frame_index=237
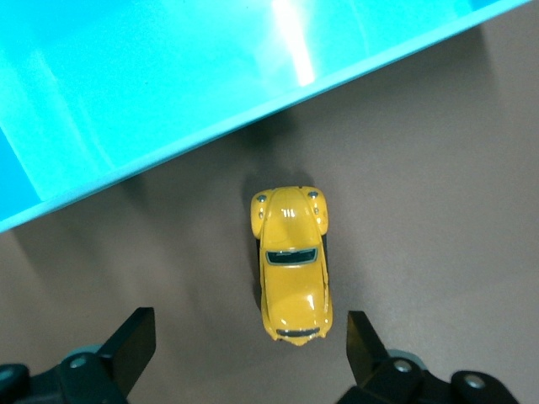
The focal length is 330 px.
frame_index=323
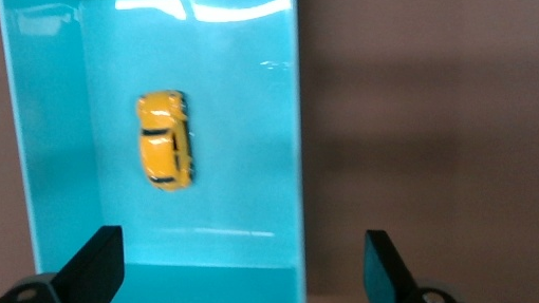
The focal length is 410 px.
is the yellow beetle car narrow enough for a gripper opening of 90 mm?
Yes.

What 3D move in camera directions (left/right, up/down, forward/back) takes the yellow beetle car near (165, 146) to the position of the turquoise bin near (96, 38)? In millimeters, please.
Left 77 mm, up 111 mm, forward 19 mm.

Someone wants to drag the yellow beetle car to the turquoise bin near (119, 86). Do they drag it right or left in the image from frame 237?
Left.

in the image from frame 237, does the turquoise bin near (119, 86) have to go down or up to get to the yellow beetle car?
Down.

